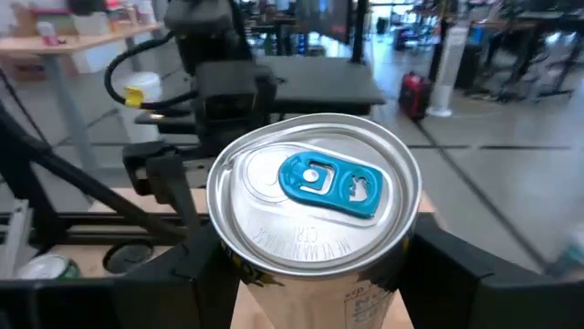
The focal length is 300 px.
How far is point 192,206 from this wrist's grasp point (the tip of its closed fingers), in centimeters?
15.5

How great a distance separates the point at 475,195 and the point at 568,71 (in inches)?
109.01

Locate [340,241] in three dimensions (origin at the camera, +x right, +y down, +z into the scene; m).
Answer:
(0.011, 0.017, 0.066)

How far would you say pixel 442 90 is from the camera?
3.234 meters

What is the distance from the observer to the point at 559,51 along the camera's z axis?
348.6 centimetres

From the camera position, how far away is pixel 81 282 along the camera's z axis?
0.036 meters

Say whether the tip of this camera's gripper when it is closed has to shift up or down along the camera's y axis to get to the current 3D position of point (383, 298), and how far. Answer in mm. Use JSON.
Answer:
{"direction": "down", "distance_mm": 18}

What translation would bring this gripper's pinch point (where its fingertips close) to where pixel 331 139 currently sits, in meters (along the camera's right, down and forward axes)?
(0.001, -0.026, -0.023)

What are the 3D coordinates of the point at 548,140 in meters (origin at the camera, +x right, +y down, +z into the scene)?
(2.411, -0.244, 2.751)

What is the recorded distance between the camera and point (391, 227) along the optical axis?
2.66 inches

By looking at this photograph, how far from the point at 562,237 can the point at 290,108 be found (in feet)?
6.212

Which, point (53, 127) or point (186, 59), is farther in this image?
point (53, 127)

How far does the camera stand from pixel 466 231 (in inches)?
69.96

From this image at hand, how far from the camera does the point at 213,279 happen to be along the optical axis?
71mm

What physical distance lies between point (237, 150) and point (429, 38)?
199.63 inches

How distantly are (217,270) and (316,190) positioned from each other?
0.031 m

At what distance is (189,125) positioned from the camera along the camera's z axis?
0.930 m

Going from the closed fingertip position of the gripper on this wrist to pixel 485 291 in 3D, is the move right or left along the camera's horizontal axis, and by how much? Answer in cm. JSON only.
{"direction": "right", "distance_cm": 2.7}

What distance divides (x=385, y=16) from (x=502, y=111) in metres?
2.222

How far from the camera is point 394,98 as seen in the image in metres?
3.605

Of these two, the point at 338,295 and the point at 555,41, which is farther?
the point at 555,41

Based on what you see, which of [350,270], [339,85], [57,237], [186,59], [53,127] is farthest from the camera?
[53,127]

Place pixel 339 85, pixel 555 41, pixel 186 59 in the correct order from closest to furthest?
pixel 186 59, pixel 339 85, pixel 555 41

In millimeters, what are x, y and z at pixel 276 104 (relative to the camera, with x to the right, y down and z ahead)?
(-41, -178, 860)

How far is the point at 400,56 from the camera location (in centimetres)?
440.2

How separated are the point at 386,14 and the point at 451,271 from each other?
518.6 cm

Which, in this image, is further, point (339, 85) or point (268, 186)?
point (339, 85)
